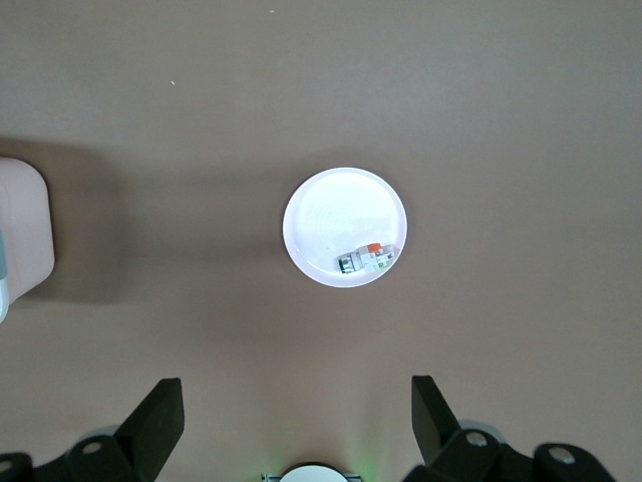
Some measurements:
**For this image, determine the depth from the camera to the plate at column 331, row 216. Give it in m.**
0.590 metres

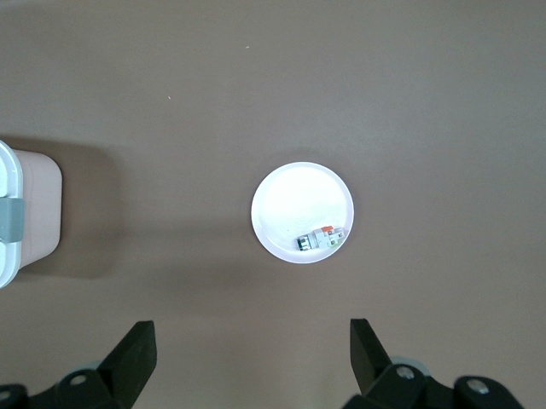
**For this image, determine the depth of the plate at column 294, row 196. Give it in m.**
0.608 metres

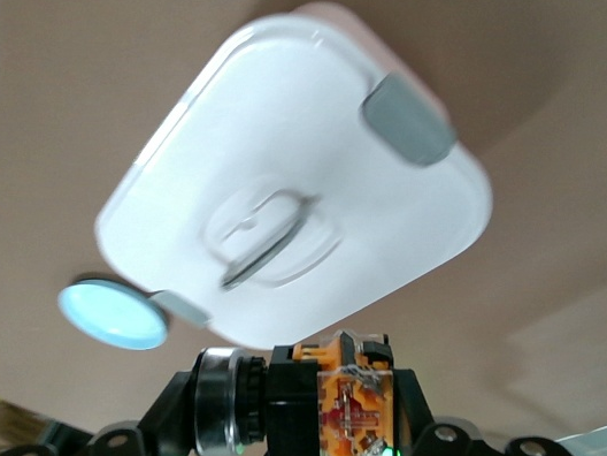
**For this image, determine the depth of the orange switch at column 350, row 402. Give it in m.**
0.138 metres

